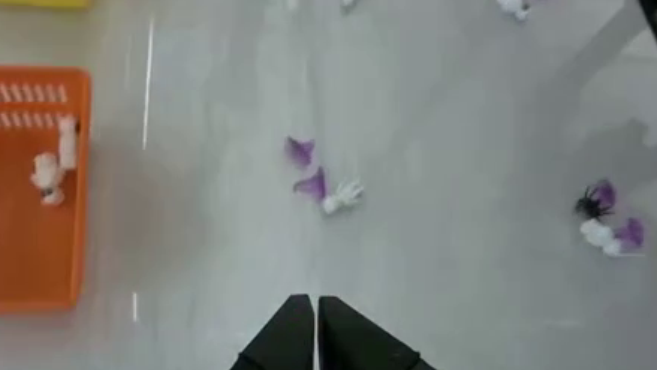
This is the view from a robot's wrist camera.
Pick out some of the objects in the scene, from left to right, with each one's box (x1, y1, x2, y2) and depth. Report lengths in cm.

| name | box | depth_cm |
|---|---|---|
| white skeleton hand toy | [30, 153, 64, 205] | 31.7 |
| purple plastic toy | [284, 136, 314, 169] | 36.9 |
| purple plastic toy | [293, 166, 328, 202] | 36.1 |
| white skeleton hand toy | [322, 180, 364, 214] | 35.8 |
| black plastic spider | [575, 184, 614, 220] | 39.1 |

